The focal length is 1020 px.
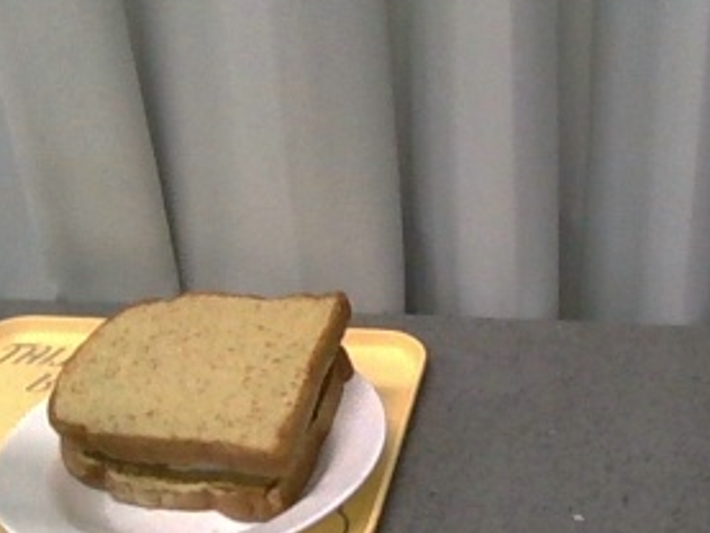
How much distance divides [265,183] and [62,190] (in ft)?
0.45

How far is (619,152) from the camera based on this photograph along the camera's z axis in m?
0.69

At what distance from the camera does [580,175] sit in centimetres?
70.1

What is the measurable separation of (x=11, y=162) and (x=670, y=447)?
1.573 ft

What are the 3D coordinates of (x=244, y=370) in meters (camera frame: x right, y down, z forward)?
(-0.054, 0.053, 0.524)

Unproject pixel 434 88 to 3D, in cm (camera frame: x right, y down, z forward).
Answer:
(5.3, -11.6, 68.0)

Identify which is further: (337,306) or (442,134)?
(442,134)

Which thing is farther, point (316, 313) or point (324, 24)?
point (324, 24)

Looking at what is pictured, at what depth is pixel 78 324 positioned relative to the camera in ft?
2.42

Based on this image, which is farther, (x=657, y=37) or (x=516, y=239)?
(x=516, y=239)

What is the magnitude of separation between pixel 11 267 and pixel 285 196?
0.745 feet

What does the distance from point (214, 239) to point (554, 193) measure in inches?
9.59

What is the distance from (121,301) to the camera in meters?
0.77

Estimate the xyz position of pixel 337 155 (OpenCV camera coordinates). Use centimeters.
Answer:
(-1.0, -7.3, 68.8)

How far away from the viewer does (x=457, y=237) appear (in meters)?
0.72

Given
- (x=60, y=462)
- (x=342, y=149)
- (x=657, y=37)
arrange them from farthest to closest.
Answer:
1. (x=342, y=149)
2. (x=657, y=37)
3. (x=60, y=462)

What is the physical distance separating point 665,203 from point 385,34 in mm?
215

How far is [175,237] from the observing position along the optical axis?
2.510 ft

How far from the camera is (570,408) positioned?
2.001ft

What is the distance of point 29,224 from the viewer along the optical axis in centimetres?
75.8

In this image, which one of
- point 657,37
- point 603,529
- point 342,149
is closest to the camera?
point 603,529

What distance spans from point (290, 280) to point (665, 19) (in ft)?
1.01

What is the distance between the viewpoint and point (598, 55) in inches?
26.16
